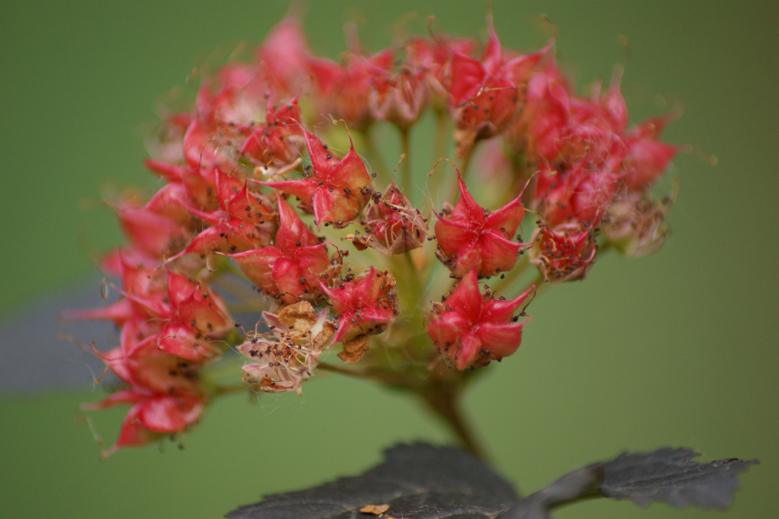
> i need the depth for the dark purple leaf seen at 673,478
Around 2.3 inches.
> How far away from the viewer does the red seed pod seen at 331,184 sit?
Around 2.6 inches.
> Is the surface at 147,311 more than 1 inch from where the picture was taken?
Yes.
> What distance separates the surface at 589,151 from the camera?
Around 2.8 inches.
